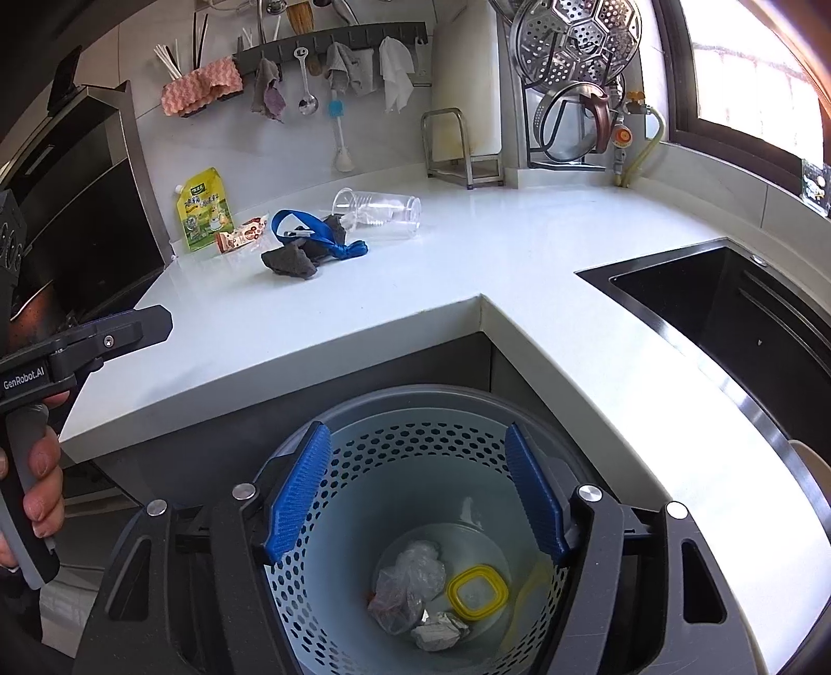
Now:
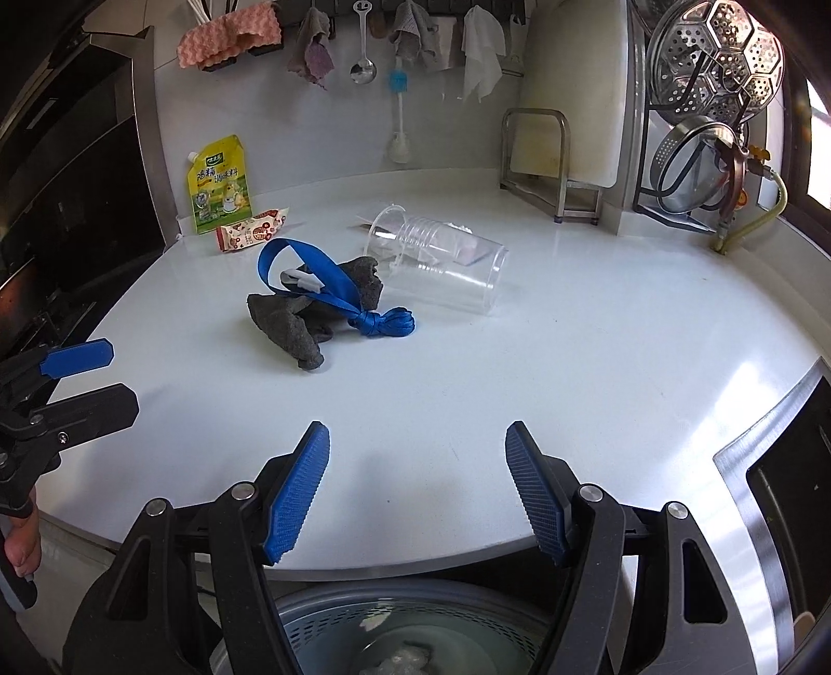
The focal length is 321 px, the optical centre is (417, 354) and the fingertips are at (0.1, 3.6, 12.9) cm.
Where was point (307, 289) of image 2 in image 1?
[302, 236]
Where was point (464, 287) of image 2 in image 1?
[395, 226]
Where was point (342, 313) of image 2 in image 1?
[325, 246]
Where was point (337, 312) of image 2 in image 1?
[321, 246]
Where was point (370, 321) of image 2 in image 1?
[341, 249]
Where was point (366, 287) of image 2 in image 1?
[337, 232]
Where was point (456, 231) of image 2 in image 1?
[389, 197]
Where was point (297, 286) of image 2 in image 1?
[296, 235]
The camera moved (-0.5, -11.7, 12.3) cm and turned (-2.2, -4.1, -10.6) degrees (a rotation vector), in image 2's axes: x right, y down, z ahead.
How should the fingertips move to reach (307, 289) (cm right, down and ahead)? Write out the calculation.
Match in image 1: (302, 236)
Lens distortion: too large to triangulate
Depth by eye ≈ 19.4 cm
Right of the camera ≈ -7.0 cm
Down from the camera ≈ -4.2 cm
From the fingertips = (right, down, depth) - fingertips = (-7.0, -4.2, 19.4) - (0.1, 3.6, 12.9) = (-7.1, -7.8, 6.5) cm
Between the fingers? no
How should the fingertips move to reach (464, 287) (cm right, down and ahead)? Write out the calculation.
Match in image 1: (395, 226)
Lens distortion: too large to triangulate
Depth by eye ≈ 22.8 cm
Right of the camera ≈ 3.4 cm
Down from the camera ≈ -4.9 cm
From the fingertips = (right, down, depth) - fingertips = (3.4, -4.9, 22.8) - (0.1, 3.6, 12.9) = (3.3, -8.5, 9.9) cm
Between the fingers? no
